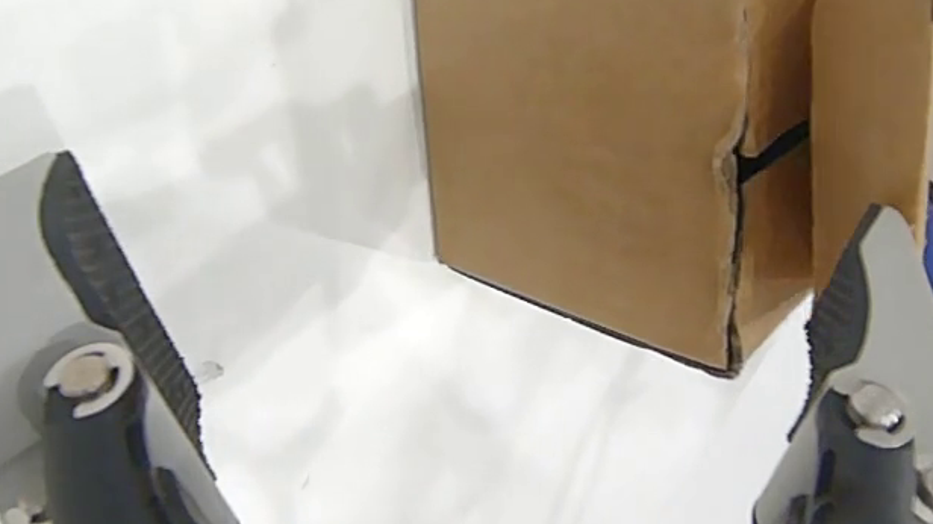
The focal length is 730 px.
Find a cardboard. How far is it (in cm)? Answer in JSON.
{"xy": [667, 124], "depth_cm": 13.1}
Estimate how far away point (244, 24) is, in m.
0.14
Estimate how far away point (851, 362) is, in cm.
9.4
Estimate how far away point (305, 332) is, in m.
0.17
